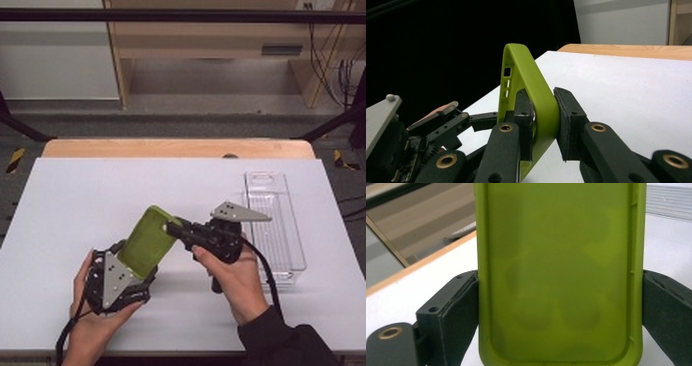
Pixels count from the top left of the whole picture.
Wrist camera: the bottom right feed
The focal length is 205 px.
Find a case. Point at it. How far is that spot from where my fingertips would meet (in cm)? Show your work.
Where the fingertips would meet: pixel (555, 283), depth ≈ 11.4 cm
Case: pixel (560, 266), depth ≈ 9.3 cm
Ahead = object depth - fingertip depth = 9.3 - 11.4 = -2.1 cm
Right of the fingertips ≈ 0.0 cm
Down from the fingertips ≈ -0.9 cm
Total distance = √(ahead² + right² + down²) = √((-2.1)² + 0.0² + (-0.9)²) = 2.3 cm
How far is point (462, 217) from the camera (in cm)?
139.2
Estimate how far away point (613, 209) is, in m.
0.091
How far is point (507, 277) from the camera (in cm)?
9.4
